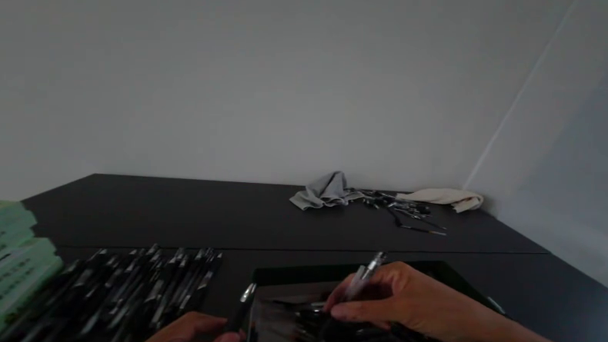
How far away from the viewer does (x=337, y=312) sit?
0.545ft

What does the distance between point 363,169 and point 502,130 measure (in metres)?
0.495

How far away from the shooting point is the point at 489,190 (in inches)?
28.48

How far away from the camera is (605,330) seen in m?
0.332

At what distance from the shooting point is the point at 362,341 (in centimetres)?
24.2

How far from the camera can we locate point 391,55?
4.053 feet

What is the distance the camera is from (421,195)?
0.797 metres

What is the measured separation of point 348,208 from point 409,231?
0.191 metres

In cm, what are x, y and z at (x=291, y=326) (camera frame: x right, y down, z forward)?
(-1.7, 26.7, 27.3)

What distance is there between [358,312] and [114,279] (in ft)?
1.238

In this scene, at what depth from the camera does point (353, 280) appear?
0.180 metres

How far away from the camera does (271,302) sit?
316 mm

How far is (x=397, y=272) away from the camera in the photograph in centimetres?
17.9

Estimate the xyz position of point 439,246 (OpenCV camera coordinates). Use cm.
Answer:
(32.3, 23.4, 49.7)

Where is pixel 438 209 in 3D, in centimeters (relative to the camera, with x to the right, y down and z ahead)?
(43.4, 16.1, 70.1)
